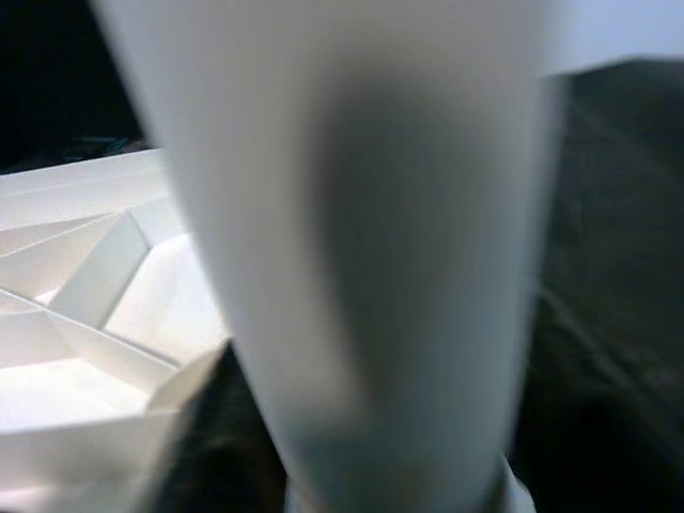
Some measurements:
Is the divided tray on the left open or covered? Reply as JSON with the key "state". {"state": "open"}
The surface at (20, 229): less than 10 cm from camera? no
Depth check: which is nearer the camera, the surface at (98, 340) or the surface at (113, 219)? surface at (98, 340)
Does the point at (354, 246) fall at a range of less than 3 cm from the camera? no
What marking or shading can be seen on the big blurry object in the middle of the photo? It has a long, dark grey, shadow-like patch running down its surface.
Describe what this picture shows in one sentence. A large, blurry whitish object that narrows toward the bottom fills the middle of the view, with a white tray split by angled dividers on the left and dark surroundings on the right.
